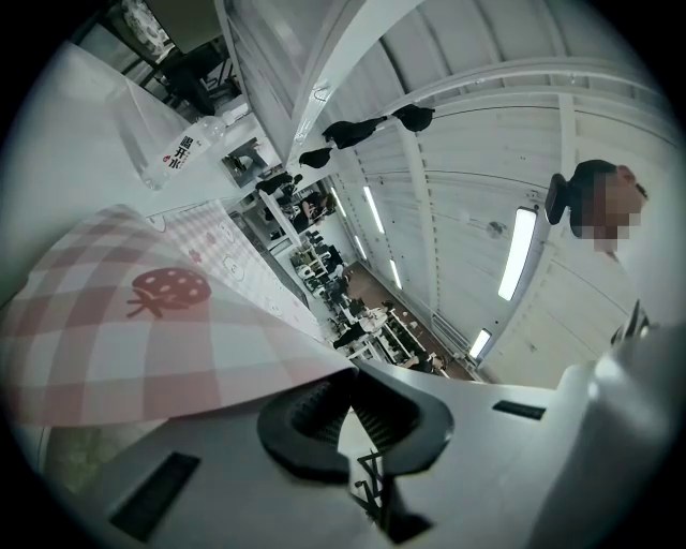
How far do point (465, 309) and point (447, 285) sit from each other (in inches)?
25.57

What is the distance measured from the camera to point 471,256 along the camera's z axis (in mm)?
1976

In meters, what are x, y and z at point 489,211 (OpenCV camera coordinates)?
(1.677, -0.748, 1.425)

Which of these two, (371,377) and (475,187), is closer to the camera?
(371,377)

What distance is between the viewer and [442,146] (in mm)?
1409

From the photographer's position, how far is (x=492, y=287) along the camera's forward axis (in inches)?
80.80

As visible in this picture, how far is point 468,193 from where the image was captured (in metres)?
1.518

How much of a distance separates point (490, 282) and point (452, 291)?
0.623 metres

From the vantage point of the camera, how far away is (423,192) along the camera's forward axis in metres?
2.007

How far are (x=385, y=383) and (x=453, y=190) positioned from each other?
7.803ft

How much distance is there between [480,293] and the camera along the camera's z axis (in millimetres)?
2192

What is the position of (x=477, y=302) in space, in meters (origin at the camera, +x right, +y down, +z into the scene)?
(2.296, 0.457, 2.309)

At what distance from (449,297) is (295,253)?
3.084m

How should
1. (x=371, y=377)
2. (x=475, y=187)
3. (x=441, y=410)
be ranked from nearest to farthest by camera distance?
(x=441, y=410), (x=371, y=377), (x=475, y=187)

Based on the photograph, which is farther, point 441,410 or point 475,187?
point 475,187

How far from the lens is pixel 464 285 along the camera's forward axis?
7.412 feet

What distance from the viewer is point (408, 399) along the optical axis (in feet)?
0.192

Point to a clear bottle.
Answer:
(173, 162)
